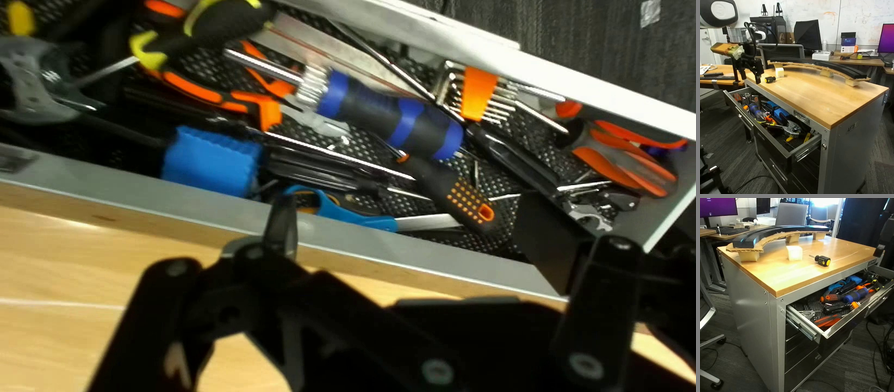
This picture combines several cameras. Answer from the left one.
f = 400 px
The camera is separated from the spot at (145, 247) by 231 millimeters.
Relative to the camera, the spot at (163, 251) sits at a depth of 232 millimeters.
